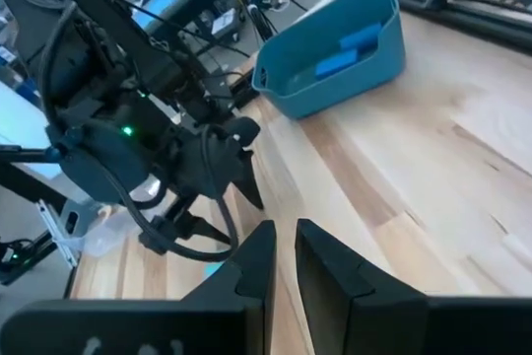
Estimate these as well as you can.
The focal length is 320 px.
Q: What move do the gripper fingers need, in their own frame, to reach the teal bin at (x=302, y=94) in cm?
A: The hand-frame displacement from the fingertips to the teal bin is 5.3 cm right, 1.4 cm up and 34.8 cm forward.
